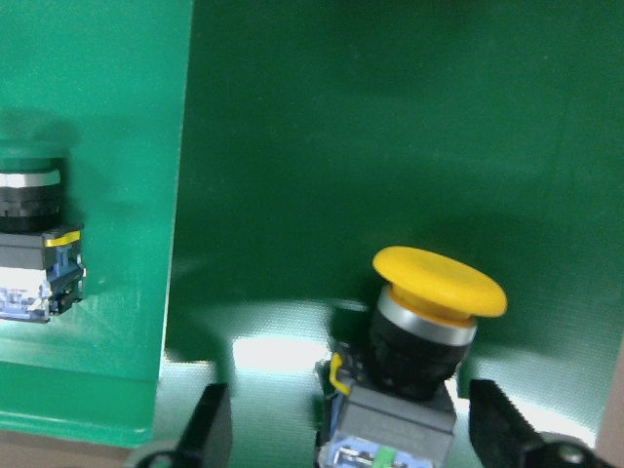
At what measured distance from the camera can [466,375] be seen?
0.148 metres

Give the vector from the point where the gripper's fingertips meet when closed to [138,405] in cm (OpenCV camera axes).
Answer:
(-9.7, 2.6, 6.0)

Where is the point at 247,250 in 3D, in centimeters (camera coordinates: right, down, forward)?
(-2.2, 0.5, 14.7)

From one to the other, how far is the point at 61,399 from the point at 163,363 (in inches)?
4.11

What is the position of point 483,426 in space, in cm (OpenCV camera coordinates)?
(5.1, 5.8, 13.6)

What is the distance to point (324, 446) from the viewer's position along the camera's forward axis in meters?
0.135

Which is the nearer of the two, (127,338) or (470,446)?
(470,446)

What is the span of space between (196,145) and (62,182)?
114mm

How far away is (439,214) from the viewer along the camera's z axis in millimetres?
141

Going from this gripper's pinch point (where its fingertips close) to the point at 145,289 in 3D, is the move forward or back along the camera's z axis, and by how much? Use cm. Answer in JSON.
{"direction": "forward", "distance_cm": 6.4}

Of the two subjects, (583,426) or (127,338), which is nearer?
(583,426)

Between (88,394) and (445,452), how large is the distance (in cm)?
17.7

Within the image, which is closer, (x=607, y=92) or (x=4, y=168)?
(x=607, y=92)

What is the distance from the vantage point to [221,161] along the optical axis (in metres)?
0.143

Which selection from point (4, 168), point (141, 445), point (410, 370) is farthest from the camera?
point (141, 445)

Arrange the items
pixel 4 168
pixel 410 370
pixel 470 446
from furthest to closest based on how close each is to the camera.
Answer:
pixel 4 168 → pixel 470 446 → pixel 410 370

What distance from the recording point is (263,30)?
136 millimetres

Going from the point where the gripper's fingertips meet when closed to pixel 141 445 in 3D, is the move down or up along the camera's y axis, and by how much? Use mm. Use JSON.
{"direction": "down", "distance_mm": 40}

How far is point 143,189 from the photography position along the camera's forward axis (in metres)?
0.217

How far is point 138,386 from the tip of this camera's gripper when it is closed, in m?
0.122

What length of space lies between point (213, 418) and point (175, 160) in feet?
0.423

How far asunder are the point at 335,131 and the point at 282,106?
1.8 centimetres

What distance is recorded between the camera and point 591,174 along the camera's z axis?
136 mm

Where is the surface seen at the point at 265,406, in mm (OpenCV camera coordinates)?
(-16, 58, 154)

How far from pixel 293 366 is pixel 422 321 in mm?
49

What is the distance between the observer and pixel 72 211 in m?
0.220

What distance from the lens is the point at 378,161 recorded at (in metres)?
0.140
